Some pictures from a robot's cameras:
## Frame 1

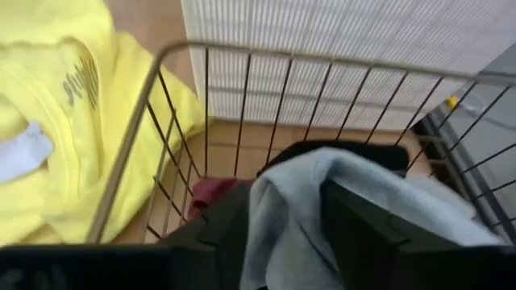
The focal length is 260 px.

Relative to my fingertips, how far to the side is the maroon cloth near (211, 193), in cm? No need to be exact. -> 5 centimetres to the left.
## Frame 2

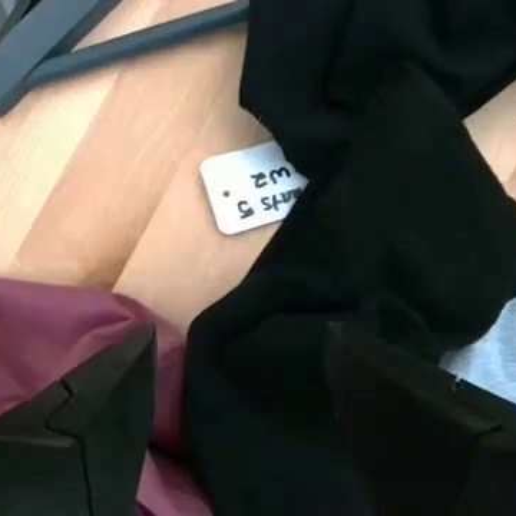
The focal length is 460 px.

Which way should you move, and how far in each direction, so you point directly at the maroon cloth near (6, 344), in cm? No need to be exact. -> 9 centimetres to the left, then 4 centimetres down.
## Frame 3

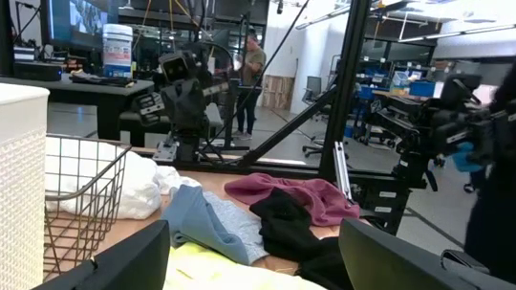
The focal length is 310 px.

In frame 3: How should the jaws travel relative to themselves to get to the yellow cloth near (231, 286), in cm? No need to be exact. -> 0 centimetres to the left, then 15 centimetres down, then 15 centimetres forward.
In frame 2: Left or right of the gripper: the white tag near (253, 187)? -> Right.
